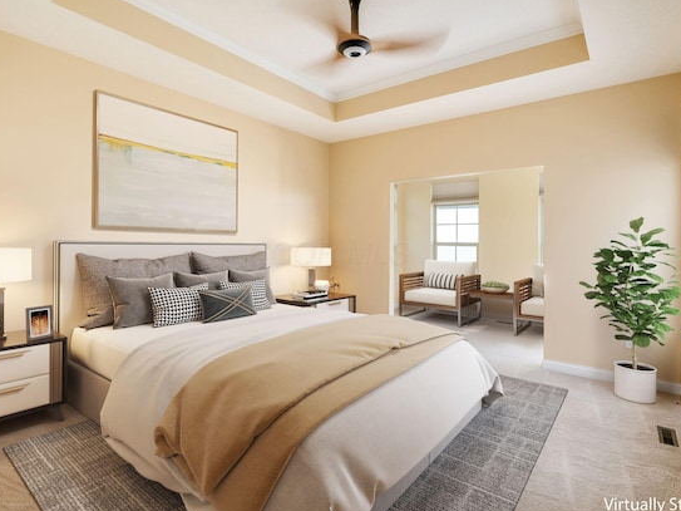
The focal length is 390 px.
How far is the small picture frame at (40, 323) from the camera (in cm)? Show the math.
Endpoints: (39, 306), (39, 339)
Actual size ~ 22.7 cm
Apparent size = 339 - 306 = 33 px
Distance = focal length * actual size / apparent size = 390 * 22.7 / 33 = 268.3 cm
